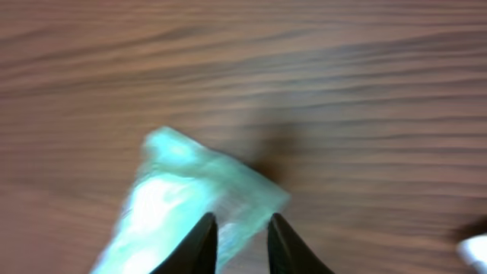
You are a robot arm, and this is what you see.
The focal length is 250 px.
[request] Looking at the gripper, is the blurred packet at 190,199 off to its left or its right?
[reply] Left.
[request] The blurred packet at 190,199 — depth?
[reply] 15.9 cm.
